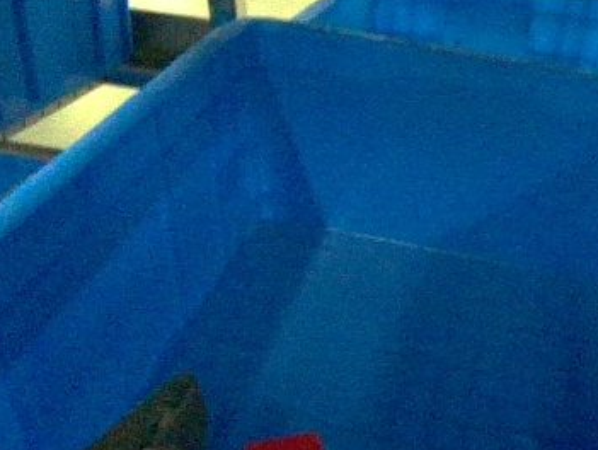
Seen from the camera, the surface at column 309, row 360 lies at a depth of 44.4 cm.
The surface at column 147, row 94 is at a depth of 37.3 cm.
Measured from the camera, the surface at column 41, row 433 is 30.9 cm away.
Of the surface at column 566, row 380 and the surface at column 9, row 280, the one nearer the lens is the surface at column 9, row 280.
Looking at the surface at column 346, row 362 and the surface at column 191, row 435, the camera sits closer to the surface at column 191, row 435.
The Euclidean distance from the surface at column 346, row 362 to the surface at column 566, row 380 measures 14.4 cm.
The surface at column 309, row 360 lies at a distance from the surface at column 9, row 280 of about 21.5 cm.
